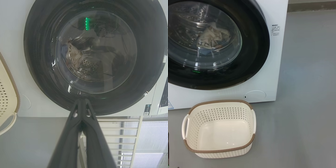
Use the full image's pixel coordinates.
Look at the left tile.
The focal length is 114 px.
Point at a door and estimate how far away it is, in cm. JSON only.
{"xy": [40, 70], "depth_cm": 42.3}
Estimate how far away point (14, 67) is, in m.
0.468
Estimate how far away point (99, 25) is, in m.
0.390
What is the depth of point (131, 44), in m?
0.394
